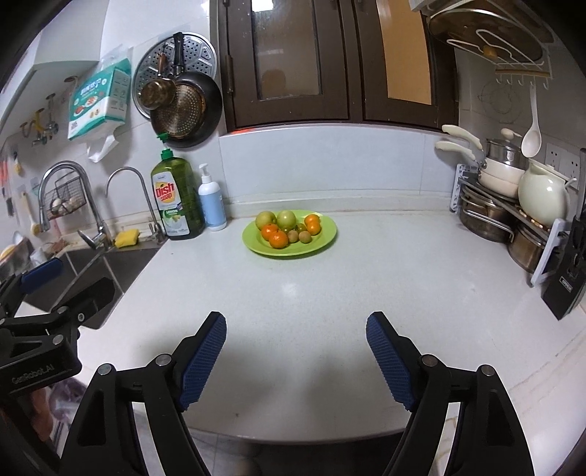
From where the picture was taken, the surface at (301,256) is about 47 centimeters away.
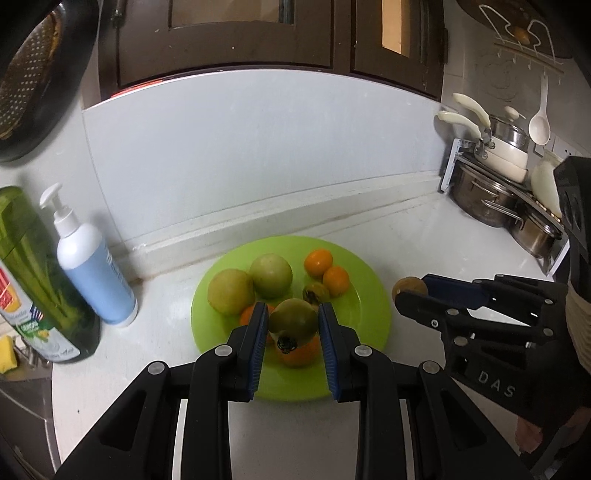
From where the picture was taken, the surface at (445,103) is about 44 centimeters away.
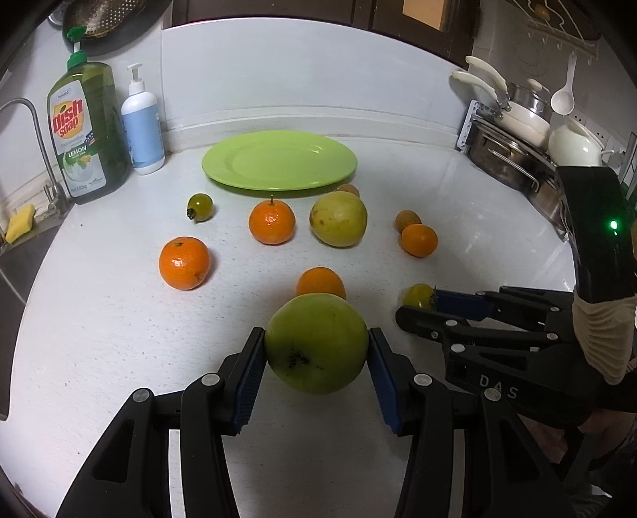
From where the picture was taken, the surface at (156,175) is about 31 centimeters away.
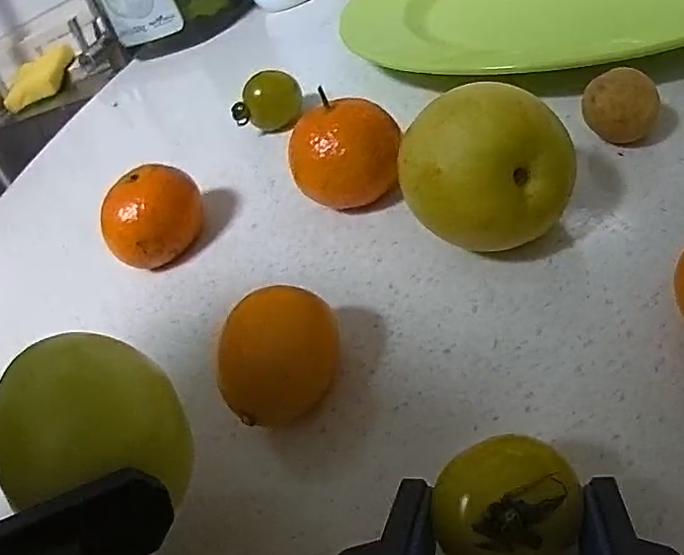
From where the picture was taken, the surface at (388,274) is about 19 centimeters away.
